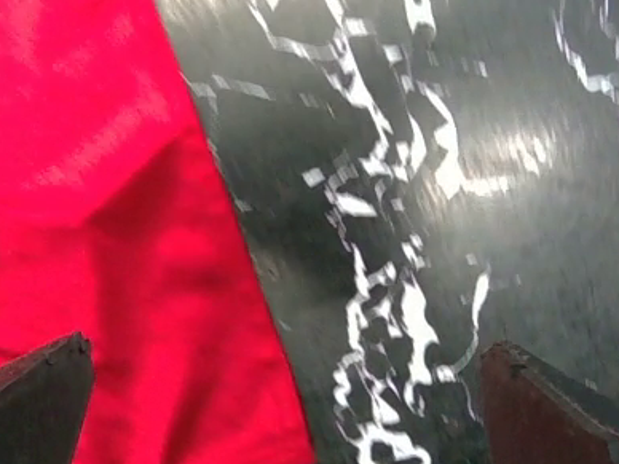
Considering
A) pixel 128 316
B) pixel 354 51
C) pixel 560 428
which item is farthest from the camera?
pixel 128 316

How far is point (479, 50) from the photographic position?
0.220m

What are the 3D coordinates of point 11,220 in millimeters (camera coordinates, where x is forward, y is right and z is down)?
(235, -101, -4)

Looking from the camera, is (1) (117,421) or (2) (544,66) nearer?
(2) (544,66)

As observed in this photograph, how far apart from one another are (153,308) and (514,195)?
13.0 cm

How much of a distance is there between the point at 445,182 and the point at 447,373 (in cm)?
7.1

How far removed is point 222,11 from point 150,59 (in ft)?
0.089

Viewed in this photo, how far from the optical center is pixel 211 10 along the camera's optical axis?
21.8 centimetres

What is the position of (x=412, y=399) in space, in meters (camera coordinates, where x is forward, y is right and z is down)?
(0.252, 0.038, 0.062)

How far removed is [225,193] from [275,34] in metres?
0.053

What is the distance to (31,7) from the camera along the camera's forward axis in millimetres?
218

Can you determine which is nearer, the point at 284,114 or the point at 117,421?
the point at 284,114

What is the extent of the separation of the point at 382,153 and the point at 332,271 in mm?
44

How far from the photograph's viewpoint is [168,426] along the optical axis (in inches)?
10.04

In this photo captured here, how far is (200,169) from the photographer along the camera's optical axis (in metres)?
0.230

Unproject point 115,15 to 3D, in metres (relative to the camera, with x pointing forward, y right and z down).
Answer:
(0.218, -0.060, -0.067)

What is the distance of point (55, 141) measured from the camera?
0.228 metres

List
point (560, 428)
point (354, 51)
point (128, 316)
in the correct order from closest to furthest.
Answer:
point (560, 428)
point (354, 51)
point (128, 316)

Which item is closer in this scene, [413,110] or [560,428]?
[560,428]

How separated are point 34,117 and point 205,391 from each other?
11.1 cm

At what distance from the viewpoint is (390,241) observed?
23.7 centimetres

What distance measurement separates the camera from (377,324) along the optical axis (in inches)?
9.63

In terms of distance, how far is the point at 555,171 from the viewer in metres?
0.230
